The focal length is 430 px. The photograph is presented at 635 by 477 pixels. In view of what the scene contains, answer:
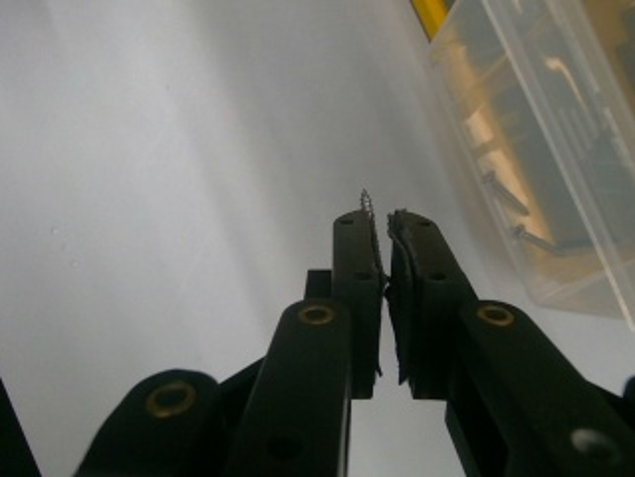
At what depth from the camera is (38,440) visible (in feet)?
0.833

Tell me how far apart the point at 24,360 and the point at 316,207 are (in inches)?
7.57

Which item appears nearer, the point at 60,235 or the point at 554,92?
the point at 554,92

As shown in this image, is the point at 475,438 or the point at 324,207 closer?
the point at 475,438

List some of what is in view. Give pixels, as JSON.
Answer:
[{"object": "thin threaded screw", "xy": [364, 201]}, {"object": "clear drawer", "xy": [600, 199]}]

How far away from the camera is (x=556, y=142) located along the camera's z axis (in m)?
0.197

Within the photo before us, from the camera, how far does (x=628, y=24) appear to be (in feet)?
0.579

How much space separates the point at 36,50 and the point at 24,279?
13.8 centimetres

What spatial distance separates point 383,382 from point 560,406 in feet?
0.774

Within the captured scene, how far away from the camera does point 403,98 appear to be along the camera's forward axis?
0.975 feet

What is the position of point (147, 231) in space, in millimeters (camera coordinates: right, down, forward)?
(-103, -4, 270)

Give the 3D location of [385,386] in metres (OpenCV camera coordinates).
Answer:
(0.045, 0.096, 0.276)

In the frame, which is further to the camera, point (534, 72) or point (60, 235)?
point (60, 235)

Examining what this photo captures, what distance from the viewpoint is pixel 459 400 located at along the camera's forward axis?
72 mm

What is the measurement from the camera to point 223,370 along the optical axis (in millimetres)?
268

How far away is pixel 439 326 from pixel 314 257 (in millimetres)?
203

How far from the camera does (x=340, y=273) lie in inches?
3.30

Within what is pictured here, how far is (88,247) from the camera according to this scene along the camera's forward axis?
0.872 feet
